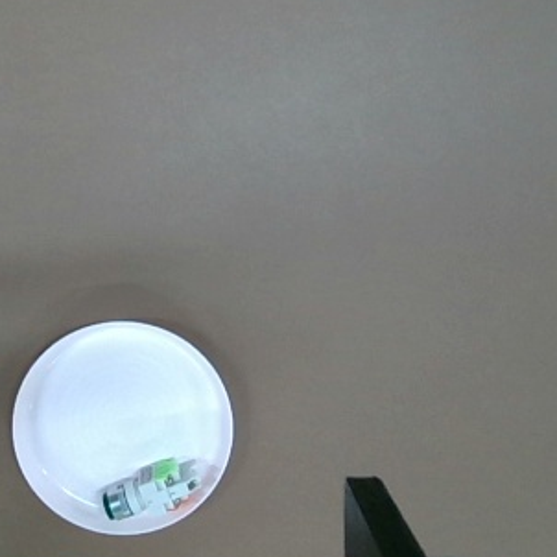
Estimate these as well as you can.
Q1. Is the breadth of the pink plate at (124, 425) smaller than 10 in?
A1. yes

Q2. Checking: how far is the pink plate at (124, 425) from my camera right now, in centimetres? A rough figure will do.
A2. Roughly 60 cm.

